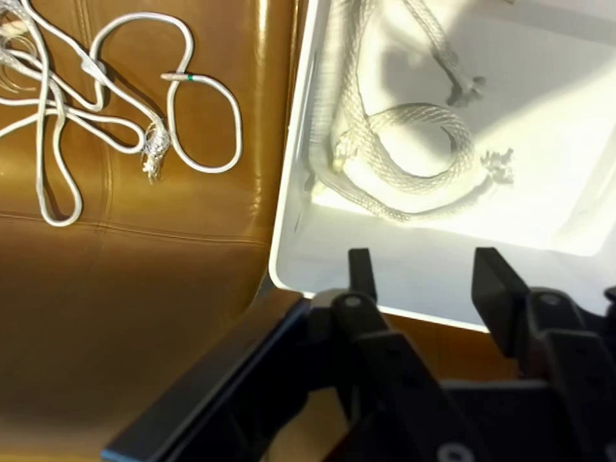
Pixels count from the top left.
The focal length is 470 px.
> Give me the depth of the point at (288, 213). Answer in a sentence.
The point at (288, 213) sits about 39.7 centimeters away.
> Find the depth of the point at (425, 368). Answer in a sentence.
That's 9.2 centimeters.
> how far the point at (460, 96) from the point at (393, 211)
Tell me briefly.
About 13.9 centimeters apart.
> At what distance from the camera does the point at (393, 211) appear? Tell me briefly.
Estimated at 51.9 centimeters.
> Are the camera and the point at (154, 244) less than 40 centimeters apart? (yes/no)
no
